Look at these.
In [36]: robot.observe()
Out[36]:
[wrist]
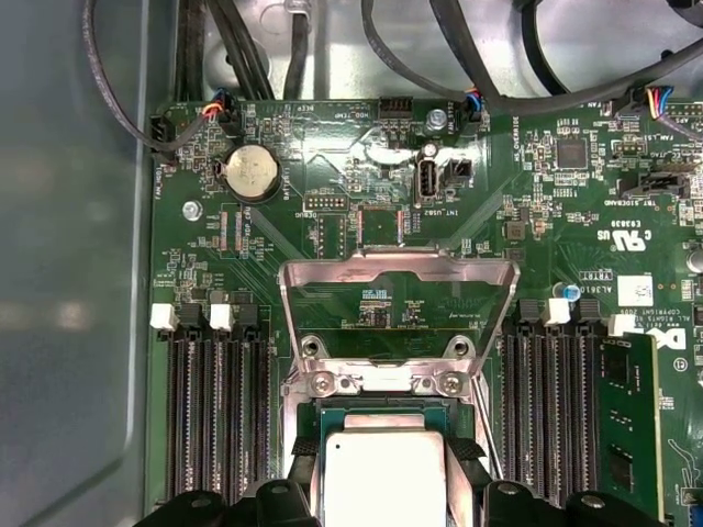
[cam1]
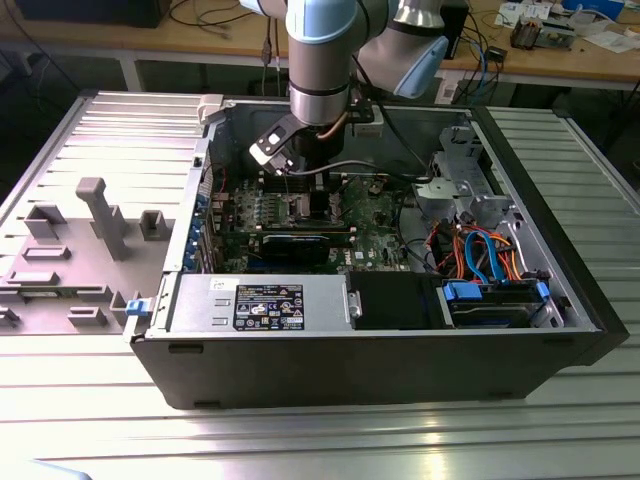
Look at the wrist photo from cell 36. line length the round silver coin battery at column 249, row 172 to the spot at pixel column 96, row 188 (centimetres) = 5.1
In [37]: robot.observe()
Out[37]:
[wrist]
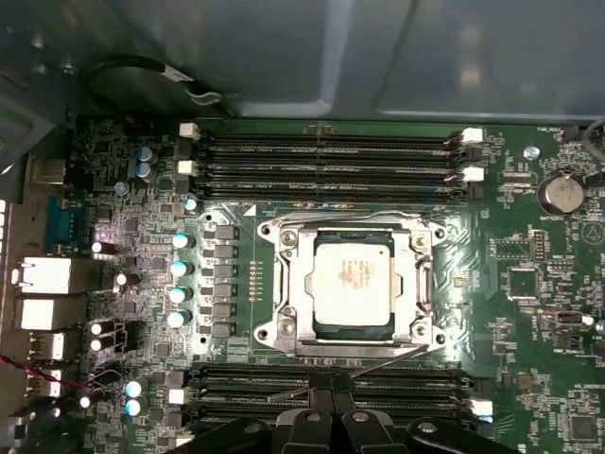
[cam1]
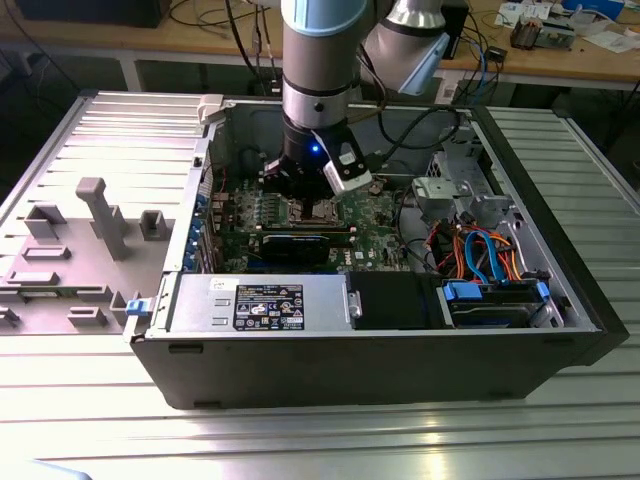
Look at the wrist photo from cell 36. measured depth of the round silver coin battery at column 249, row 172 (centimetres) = 16.3
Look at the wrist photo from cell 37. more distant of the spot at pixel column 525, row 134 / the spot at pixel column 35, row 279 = spot at pixel column 525, row 134
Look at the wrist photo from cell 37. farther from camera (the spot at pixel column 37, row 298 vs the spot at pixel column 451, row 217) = spot at pixel column 451, row 217
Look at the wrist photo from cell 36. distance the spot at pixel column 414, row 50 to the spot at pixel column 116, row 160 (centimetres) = 12.7
